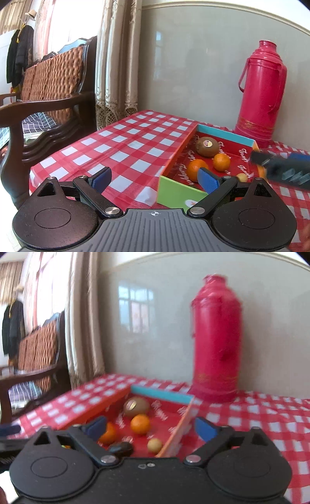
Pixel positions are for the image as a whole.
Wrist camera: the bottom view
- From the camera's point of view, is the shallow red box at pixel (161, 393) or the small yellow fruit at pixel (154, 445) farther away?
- the shallow red box
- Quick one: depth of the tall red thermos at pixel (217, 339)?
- roughly 32.1 centimetres
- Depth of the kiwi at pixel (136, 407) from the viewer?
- roughly 31.2 centimetres
